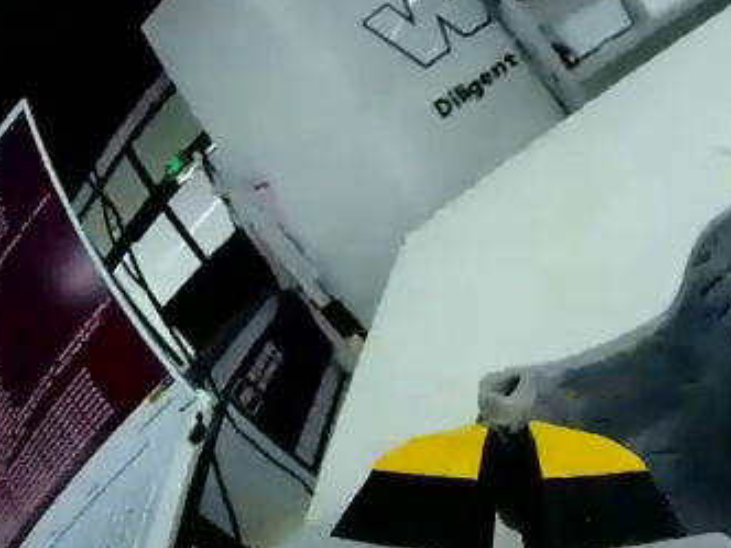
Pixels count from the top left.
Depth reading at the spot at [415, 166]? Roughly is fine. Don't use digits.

Two hundred fifty-seven centimetres.

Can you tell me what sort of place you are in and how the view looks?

It looks like an indoor workspace, with dark cables and a pale panel reading "Diligent" in the background. The view is tilted, and the upper left corner is very dark.

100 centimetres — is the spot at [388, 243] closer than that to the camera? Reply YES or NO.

NO.

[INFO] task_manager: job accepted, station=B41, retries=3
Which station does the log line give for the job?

Station B41

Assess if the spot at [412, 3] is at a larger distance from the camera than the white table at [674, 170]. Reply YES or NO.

YES.

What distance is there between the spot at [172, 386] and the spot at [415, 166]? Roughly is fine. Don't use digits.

Two hundred forty-three centimetres.

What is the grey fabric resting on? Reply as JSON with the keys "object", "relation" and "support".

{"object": "grey fabric", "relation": "on", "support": "white table"}

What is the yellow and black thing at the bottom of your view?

Your gripper's fingers

